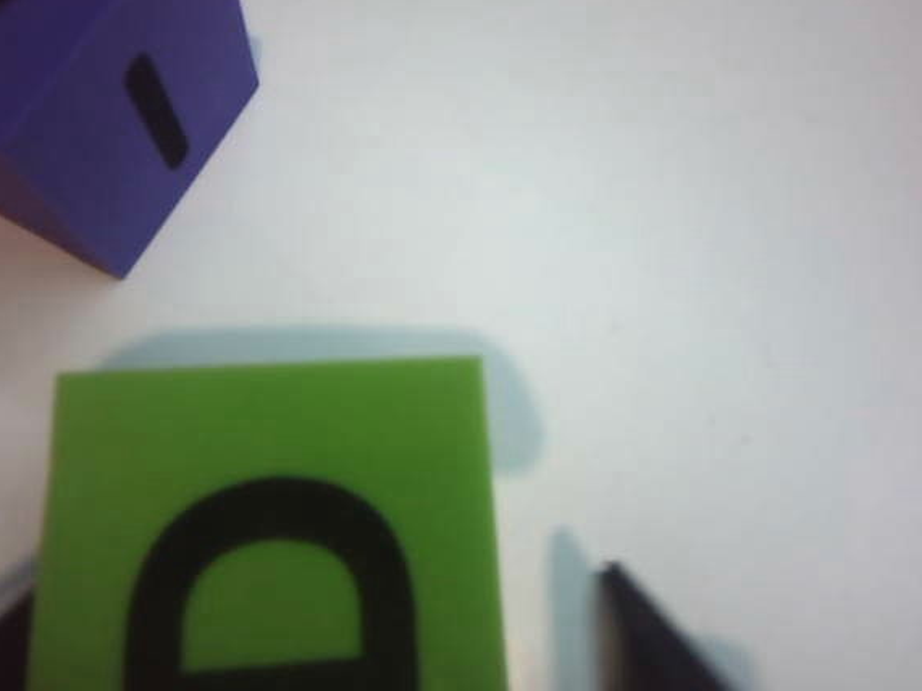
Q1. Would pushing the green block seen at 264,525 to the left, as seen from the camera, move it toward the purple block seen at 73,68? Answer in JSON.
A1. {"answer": "yes"}

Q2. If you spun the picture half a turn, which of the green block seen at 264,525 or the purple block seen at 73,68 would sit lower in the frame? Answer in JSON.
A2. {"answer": "the purple block"}

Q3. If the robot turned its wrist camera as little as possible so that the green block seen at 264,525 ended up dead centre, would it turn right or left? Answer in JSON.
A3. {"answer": "left"}

